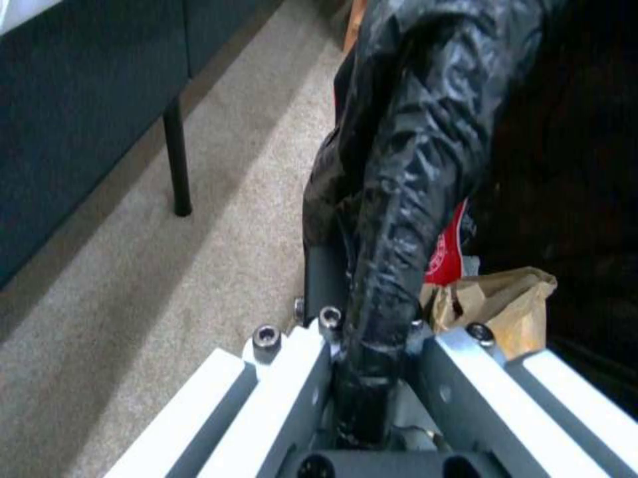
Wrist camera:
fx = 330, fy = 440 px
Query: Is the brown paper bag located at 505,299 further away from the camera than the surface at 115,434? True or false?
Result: False.
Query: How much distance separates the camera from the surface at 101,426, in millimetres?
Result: 368 millimetres.
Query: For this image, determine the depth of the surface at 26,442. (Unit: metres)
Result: 0.347 metres.
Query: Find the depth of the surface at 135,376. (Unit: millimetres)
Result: 402 millimetres.
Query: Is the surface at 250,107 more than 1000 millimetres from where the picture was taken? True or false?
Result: False.
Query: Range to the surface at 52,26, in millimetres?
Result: 209 millimetres.
